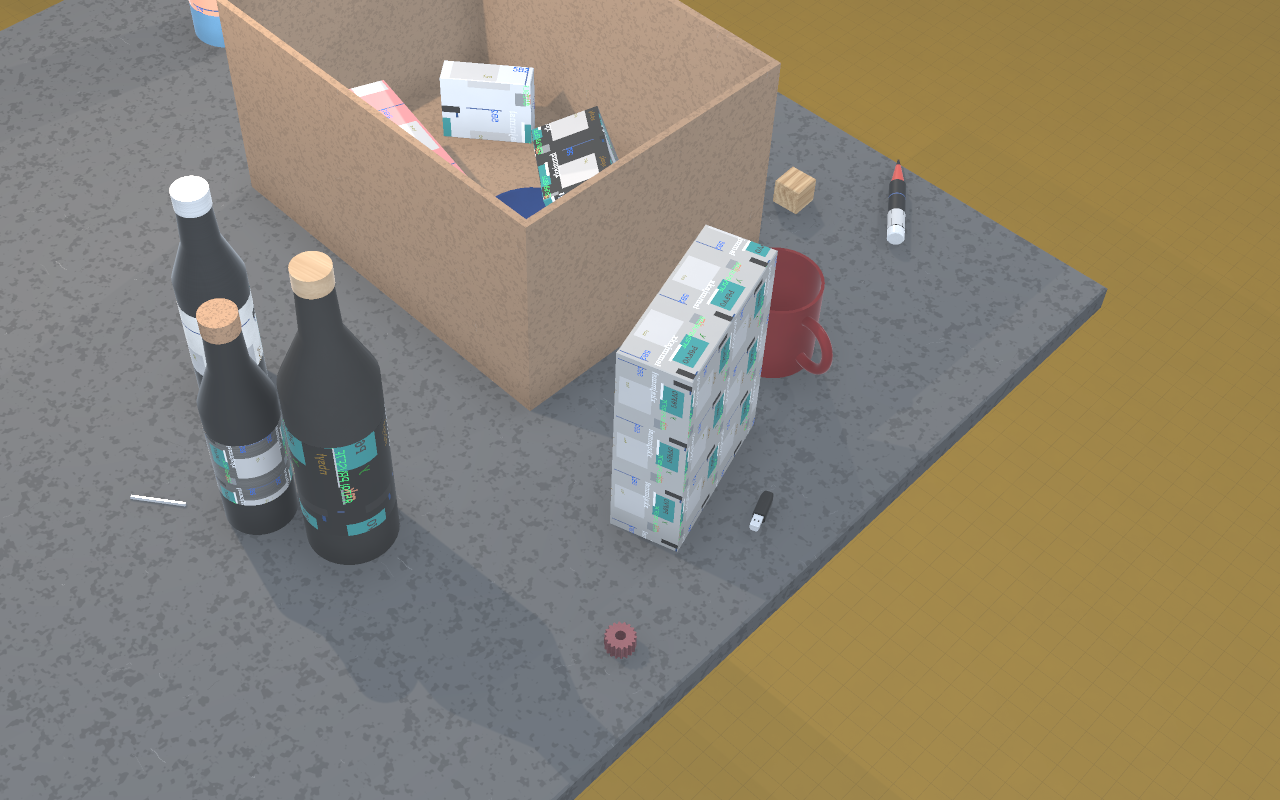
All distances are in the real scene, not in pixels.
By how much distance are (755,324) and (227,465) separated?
427 millimetres

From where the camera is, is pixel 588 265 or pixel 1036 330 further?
pixel 1036 330

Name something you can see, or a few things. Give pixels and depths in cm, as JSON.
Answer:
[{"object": "box", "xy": [689, 385], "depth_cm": 118.6}, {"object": "bottle", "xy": [243, 427], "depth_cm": 123.7}]

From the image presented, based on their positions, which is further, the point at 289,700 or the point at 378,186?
the point at 378,186

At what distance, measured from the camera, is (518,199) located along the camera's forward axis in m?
1.571

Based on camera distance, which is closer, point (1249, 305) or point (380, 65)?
point (380, 65)

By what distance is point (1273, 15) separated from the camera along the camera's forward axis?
9.513 feet

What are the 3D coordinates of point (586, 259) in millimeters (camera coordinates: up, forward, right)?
(117, 1361, -44)

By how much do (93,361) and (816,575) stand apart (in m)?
0.981

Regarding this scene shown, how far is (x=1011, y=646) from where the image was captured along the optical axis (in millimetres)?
2023

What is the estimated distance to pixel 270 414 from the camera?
125.0cm

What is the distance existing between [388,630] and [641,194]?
0.413 meters

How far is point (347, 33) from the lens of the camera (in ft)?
5.176

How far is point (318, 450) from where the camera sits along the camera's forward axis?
121.2 centimetres

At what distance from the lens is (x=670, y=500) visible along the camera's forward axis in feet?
4.253

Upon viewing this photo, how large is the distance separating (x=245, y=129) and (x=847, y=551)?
3.157ft

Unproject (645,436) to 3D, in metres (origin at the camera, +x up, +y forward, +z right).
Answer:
(-0.028, 1.253, 0.004)

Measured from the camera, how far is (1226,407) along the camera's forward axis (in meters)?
2.292
